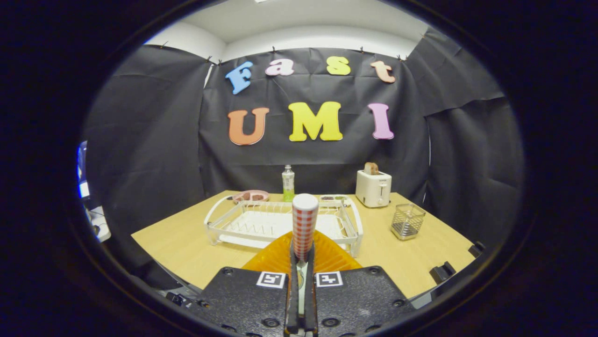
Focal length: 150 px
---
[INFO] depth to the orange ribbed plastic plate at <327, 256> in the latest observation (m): 0.086
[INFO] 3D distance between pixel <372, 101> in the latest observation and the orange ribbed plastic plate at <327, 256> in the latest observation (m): 1.141
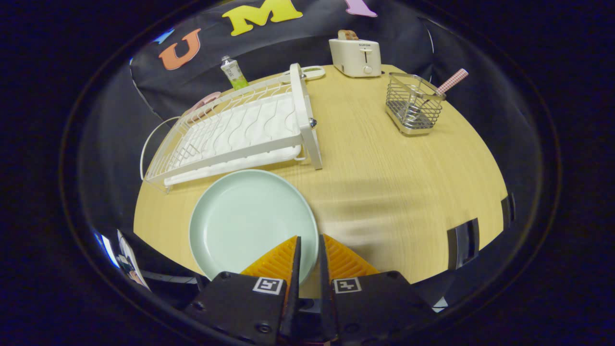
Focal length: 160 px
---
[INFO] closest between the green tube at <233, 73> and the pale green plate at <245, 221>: pale green plate
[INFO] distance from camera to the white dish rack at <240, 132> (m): 0.300
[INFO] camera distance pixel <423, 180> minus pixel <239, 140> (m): -0.100
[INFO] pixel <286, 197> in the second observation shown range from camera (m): 0.193
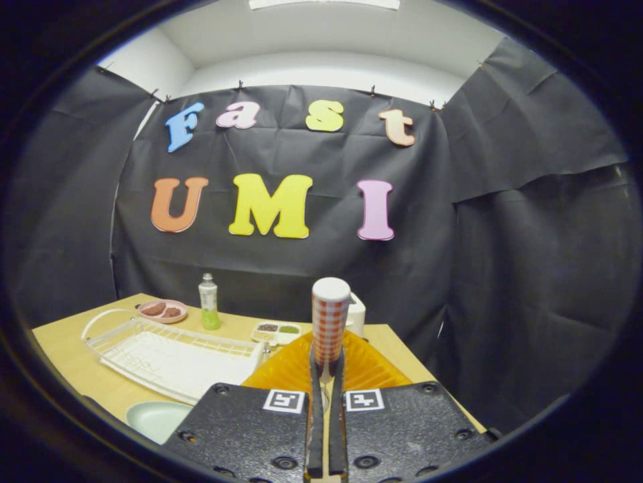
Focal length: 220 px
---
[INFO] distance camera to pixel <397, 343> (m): 0.605
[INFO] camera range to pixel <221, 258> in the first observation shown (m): 0.269
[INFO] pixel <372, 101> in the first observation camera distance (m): 0.890
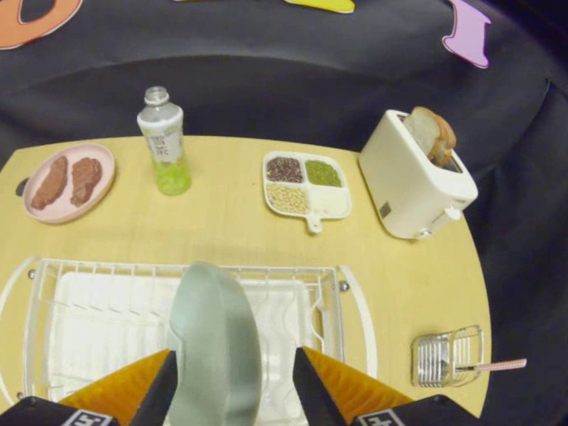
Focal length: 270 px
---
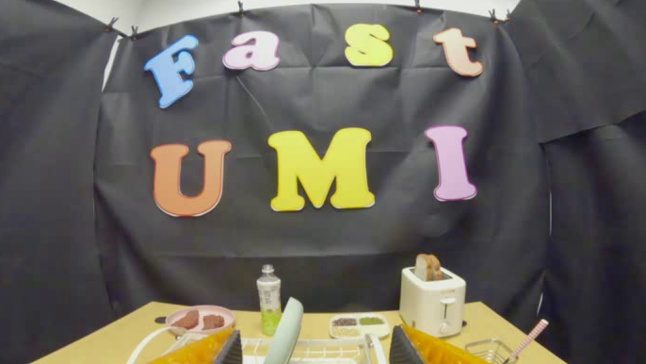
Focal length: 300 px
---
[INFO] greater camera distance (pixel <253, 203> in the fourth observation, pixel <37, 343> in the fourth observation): pixel <253, 203> in the fourth observation
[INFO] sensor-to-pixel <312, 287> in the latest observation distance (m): 0.967
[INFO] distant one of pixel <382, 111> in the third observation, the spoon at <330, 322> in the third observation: pixel <382, 111> in the third observation
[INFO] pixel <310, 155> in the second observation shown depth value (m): 0.190
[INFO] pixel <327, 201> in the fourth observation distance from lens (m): 0.489
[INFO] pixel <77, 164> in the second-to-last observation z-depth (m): 0.419
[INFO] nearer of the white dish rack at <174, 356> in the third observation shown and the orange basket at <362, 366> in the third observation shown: orange basket
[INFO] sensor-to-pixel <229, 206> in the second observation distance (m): 0.206
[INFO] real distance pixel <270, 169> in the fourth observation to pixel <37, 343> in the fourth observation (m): 0.537
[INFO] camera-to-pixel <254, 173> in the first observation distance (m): 0.981
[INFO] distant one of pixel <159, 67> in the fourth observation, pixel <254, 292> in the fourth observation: pixel <159, 67> in the fourth observation
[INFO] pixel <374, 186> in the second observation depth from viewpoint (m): 0.194
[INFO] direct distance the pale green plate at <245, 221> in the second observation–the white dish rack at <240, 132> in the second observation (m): 0.222
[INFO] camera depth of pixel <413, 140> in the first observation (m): 0.880
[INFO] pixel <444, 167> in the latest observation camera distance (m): 1.023
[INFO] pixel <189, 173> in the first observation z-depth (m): 0.795
